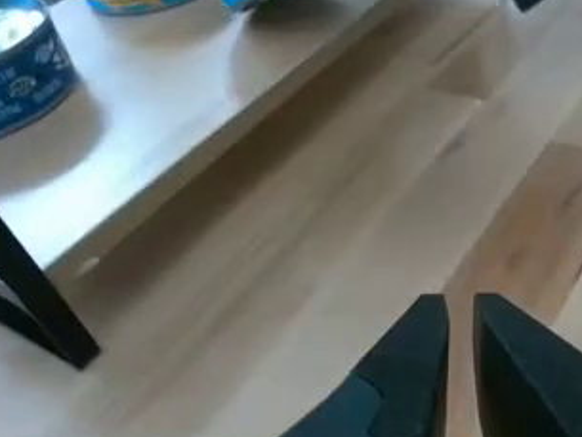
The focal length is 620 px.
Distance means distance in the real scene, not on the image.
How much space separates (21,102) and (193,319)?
0.128 metres

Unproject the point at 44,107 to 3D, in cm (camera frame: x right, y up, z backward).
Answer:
(-10.8, 5.0, -30.3)

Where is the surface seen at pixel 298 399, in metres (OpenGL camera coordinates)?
(0.003, -0.061, -0.212)

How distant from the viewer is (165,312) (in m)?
0.257

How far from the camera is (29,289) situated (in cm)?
21.8

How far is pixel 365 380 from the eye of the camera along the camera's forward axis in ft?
0.234

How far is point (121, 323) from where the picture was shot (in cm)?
25.8

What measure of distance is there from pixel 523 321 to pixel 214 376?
158 millimetres

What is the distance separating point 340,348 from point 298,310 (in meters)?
0.026

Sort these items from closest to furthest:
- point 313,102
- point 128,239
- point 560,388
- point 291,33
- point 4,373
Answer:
point 560,388 → point 4,373 → point 128,239 → point 291,33 → point 313,102

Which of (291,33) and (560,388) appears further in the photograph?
(291,33)

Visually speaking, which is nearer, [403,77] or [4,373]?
[4,373]

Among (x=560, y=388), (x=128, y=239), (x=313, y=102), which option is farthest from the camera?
(x=313, y=102)

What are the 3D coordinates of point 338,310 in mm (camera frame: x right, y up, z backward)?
(19, -35, -236)

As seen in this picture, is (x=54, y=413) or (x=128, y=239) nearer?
(x=54, y=413)

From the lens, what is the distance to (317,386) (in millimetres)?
214

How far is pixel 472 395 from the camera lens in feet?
0.641

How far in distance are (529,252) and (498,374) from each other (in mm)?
167

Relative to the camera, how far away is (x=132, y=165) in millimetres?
258

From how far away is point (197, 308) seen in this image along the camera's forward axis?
25.5 cm

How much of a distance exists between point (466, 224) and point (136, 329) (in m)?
0.138

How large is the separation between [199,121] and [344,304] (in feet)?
0.332

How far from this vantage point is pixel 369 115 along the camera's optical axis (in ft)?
1.086
